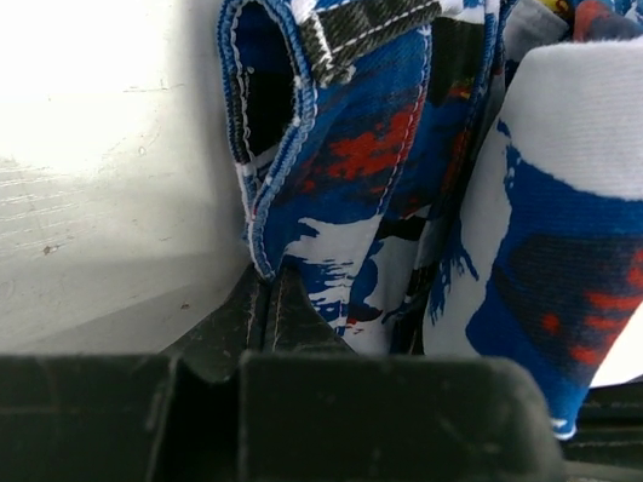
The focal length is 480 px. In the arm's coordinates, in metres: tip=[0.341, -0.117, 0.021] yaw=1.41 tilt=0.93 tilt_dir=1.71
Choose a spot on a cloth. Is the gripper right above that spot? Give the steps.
Cloth: at (391, 64)
Spot straight below the gripper: (275, 277)
Error right in the image ≈ 0.015 m
Error up in the image ≈ 0.067 m
Image right, in the arm's axes = (cos(yaw), sin(yaw)) = (cos(1.41), sin(1.41)) = (0.160, 0.987)
Image up, in the arm's axes = (-sin(yaw), cos(yaw)) = (-0.987, 0.160)
Move = error right * image right + error up * image up = 0.015 * (0.160, 0.987) + 0.067 * (-0.987, 0.160) = (-0.064, 0.026) m
Goal = tip + move = (0.341, -0.117) + (-0.064, 0.026) = (0.277, -0.091) m
Distance to move = sqrt((-0.064)^2 + 0.026^2) = 0.069 m
Lined up (within 0.02 m)? 0.069 >= 0.02, so no
